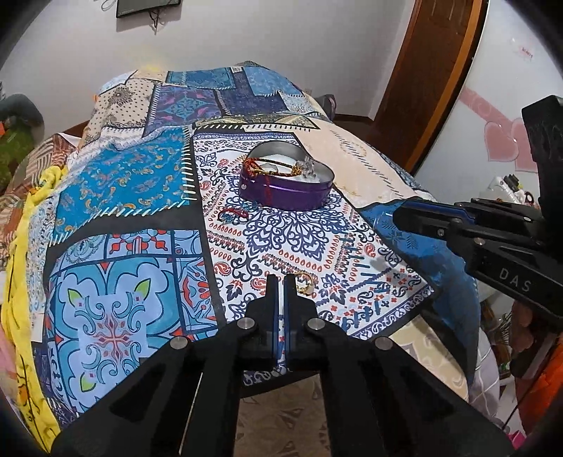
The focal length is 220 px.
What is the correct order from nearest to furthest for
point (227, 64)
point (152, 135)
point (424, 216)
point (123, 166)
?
1. point (424, 216)
2. point (123, 166)
3. point (152, 135)
4. point (227, 64)

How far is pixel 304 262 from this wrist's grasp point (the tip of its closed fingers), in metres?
0.06

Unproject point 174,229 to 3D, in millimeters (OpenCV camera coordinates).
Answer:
(-102, 3, 187)

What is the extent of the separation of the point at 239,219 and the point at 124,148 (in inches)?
13.72

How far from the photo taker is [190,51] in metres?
0.94

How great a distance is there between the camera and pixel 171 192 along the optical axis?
0.22 m

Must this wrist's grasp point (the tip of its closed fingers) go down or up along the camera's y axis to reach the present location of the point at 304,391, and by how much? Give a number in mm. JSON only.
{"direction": "down", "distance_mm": 65}

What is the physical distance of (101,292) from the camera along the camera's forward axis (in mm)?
125

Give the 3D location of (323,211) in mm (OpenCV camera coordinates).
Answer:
(45, -16, 232)

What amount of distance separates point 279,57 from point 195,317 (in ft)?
5.55

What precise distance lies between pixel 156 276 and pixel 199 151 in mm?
184

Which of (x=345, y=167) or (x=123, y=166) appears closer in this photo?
(x=123, y=166)

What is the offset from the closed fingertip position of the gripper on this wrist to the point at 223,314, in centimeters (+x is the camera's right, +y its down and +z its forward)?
(-4.5, 3.2, 2.1)

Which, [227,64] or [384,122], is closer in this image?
[227,64]

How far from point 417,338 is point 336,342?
0.10 meters

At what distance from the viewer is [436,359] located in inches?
4.17

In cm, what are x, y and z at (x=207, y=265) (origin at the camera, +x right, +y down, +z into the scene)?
(-6.4, 3.4, 17.7)

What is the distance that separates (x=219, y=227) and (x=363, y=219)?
0.15m

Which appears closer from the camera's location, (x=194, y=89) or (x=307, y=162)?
(x=307, y=162)

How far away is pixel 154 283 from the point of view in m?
0.14

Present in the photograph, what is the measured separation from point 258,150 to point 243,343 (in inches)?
8.64

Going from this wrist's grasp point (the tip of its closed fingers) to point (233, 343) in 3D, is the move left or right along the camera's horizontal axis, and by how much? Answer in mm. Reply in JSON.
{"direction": "left", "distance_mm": 17}

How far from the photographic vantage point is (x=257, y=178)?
198 mm

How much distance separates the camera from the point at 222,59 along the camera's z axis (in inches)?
42.83

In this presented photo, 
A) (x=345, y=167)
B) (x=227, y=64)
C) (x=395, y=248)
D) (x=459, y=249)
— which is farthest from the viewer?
(x=227, y=64)

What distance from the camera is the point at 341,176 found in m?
0.30

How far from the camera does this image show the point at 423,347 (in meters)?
0.12
